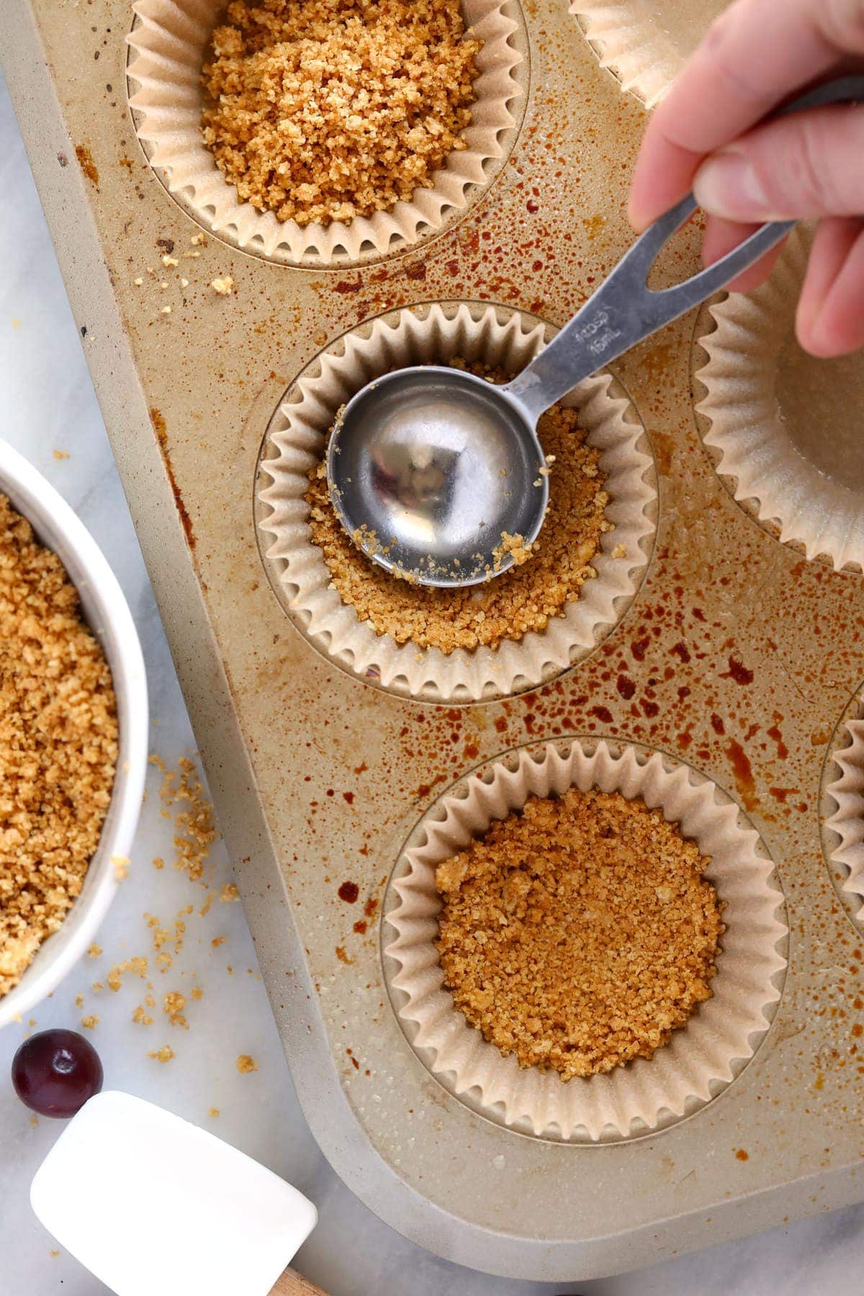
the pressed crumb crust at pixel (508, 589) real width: 0.05 metres.
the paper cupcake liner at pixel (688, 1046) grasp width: 0.07 metres.
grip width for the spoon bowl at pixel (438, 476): 0.04 metres.
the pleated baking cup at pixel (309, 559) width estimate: 0.07 metres.
